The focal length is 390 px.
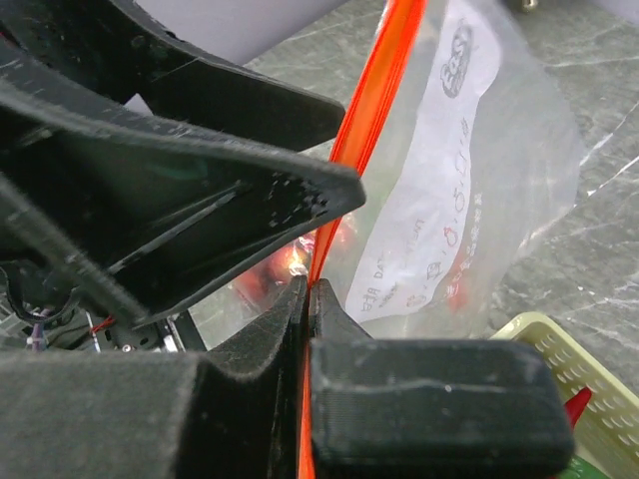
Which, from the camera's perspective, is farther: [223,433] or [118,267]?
[118,267]

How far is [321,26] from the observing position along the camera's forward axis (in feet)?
2.160

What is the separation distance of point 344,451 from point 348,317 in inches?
2.80

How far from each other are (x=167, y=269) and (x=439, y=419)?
0.379ft

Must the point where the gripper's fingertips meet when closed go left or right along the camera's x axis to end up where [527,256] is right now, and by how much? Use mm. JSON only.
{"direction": "right", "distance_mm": 219}

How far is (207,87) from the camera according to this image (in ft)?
0.560

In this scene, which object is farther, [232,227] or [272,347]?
[232,227]

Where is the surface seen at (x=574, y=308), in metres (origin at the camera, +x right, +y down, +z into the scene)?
(0.246, 0.072, 0.387)

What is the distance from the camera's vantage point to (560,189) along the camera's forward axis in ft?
1.461

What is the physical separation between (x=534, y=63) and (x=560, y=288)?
325mm

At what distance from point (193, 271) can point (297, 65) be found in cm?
57.3

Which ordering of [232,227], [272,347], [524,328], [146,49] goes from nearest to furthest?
[272,347] → [232,227] → [146,49] → [524,328]

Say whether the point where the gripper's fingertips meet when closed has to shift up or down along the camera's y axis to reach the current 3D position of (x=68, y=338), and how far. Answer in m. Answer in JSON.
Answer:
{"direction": "down", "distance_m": 0.108}

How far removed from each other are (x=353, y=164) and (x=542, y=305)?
0.344 metres

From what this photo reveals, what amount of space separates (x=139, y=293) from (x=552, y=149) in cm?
49.6

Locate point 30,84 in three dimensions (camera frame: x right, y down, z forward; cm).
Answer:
(-6.9, -3.5, 9.0)

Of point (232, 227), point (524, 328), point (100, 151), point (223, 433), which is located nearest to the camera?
point (223, 433)

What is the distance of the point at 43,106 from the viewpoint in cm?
8.8

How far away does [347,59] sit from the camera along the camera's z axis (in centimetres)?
60.9

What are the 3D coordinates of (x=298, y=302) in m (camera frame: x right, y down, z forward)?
(-0.008, 0.019, 0.111)

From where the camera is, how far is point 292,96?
0.571ft

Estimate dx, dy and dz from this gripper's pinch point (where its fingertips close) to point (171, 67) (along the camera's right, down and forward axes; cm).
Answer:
(-6.3, -8.9, 1.5)

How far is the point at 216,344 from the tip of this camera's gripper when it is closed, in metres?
0.336

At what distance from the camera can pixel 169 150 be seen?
0.101m

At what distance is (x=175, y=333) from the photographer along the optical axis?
461 millimetres

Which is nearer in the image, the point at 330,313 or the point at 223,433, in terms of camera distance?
the point at 223,433

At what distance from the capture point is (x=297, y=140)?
0.185 metres
